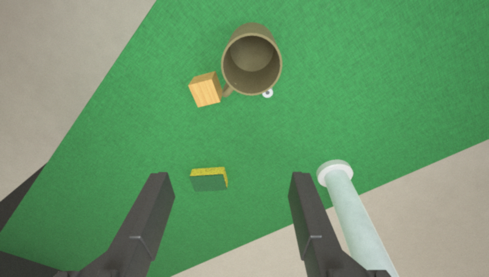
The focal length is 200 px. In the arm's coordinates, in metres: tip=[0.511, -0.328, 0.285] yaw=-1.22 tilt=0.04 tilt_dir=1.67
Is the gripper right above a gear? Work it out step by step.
Gear: at (268, 93)
Where the gripper would land: (245, 52)
Offset right in the picture ~ 0.047 m
Offset up in the picture ~ -0.076 m
Picture right, in the arm's axes = (cos(yaw), sin(yaw)) = (cos(-1.22), sin(-1.22)) = (0.344, -0.939)
Picture up, in the arm's axes = (-sin(yaw), cos(yaw)) = (0.939, 0.344)
Move = offset right * picture right + offset up * picture up = 0.047 * (0.344, -0.939) + (-0.076) * (0.939, 0.344) = (-0.055, -0.070) m
New position = tip + move = (0.511, -0.328) + (-0.055, -0.070) = (0.456, -0.398) m
Distance to move = sqrt((-0.055)**2 + (-0.070)**2) = 0.089 m
Lined up (within 0.02 m)? 0.089 >= 0.02, so no
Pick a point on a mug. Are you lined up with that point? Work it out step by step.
Mug: at (251, 60)
Where the gripper would land: (245, 52)
Offset right in the picture ~ 0.010 m
Offset up in the picture ~ -0.015 m
Picture right, in the arm's axes = (cos(yaw), sin(yaw)) = (cos(-1.22), sin(-1.22)) = (0.344, -0.939)
Picture up, in the arm's axes = (-sin(yaw), cos(yaw)) = (0.939, 0.344)
Move = offset right * picture right + offset up * picture up = 0.010 * (0.344, -0.939) + (-0.015) * (0.939, 0.344) = (-0.011, -0.015) m
New position = tip + move = (0.511, -0.328) + (-0.011, -0.015) = (0.500, -0.343) m
Distance to move = sqrt((-0.011)**2 + (-0.015)**2) = 0.019 m
Lined up (within 0.02 m)? 0.019 < 0.02, so yes
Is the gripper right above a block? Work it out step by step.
Block: at (206, 89)
Where the gripper would land: (245, 52)
Offset right in the picture ~ -0.072 m
Offset up in the picture ~ -0.055 m
Picture right, in the arm's axes = (cos(yaw), sin(yaw)) = (cos(-1.22), sin(-1.22)) = (0.344, -0.939)
Picture up, in the arm's axes = (-sin(yaw), cos(yaw)) = (0.939, 0.344)
Move = offset right * picture right + offset up * picture up = -0.072 * (0.344, -0.939) + (-0.055) * (0.939, 0.344) = (-0.076, 0.049) m
New position = tip + move = (0.511, -0.328) + (-0.076, 0.049) = (0.435, -0.279) m
Distance to move = sqrt((-0.076)**2 + 0.049**2) = 0.090 m
Lined up (within 0.02 m)? 0.090 >= 0.02, so no
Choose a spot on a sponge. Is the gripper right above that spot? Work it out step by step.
Sponge: at (209, 179)
Where the gripper would land: (245, 52)
Offset right in the picture ~ -0.095 m
Offset up in the picture ~ -0.312 m
Picture right, in the arm's axes = (cos(yaw), sin(yaw)) = (cos(-1.22), sin(-1.22)) = (0.344, -0.939)
Picture up, in the arm's axes = (-sin(yaw), cos(yaw)) = (0.939, 0.344)
Move = offset right * picture right + offset up * picture up = -0.095 * (0.344, -0.939) + (-0.312) * (0.939, 0.344) = (-0.326, -0.018) m
New position = tip + move = (0.511, -0.328) + (-0.326, -0.018) = (0.185, -0.346) m
Distance to move = sqrt((-0.326)**2 + (-0.018)**2) = 0.326 m
Lined up (within 0.02 m)? 0.326 >= 0.02, so no
